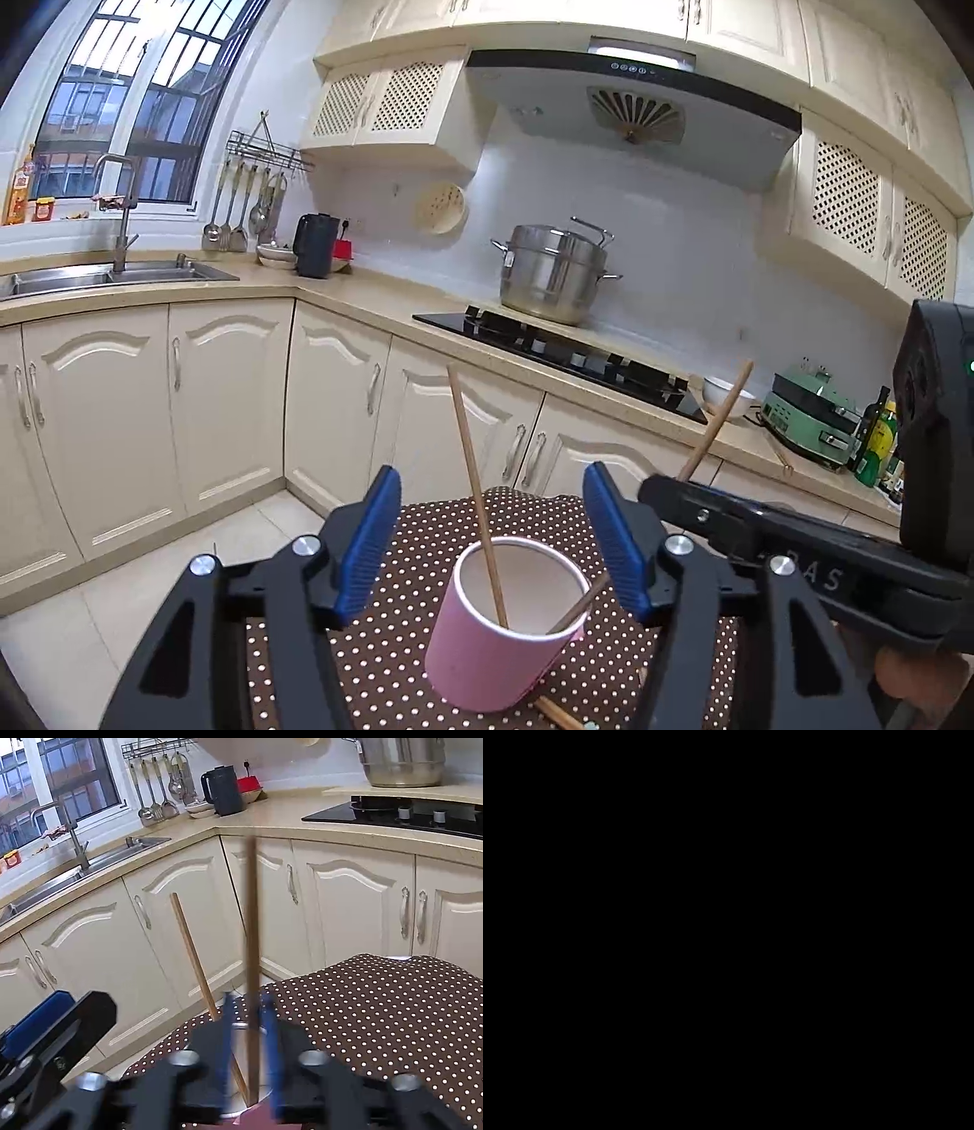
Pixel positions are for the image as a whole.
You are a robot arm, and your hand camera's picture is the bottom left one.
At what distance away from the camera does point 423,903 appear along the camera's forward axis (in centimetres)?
59.8

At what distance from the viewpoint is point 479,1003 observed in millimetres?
268

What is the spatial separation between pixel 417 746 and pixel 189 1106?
905 mm

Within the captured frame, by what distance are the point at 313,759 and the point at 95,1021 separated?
58.41 inches

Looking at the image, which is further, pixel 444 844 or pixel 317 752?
pixel 317 752

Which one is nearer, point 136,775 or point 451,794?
point 451,794

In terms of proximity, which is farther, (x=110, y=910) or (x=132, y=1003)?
(x=132, y=1003)

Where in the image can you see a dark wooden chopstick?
(253, 936)

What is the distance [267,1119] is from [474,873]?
0.590 m

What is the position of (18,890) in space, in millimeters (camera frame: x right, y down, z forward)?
(-1130, -211, 1199)

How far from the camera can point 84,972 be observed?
39.33 inches

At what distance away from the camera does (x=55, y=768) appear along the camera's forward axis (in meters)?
1.215

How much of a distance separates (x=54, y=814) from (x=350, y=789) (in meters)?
1.410

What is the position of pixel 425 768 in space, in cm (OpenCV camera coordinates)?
(50.9, -45.6, 62.2)

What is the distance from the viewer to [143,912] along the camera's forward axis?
3.559ft

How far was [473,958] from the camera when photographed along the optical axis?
53.8 cm

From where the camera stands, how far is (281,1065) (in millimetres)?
80

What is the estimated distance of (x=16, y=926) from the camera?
31.96 inches
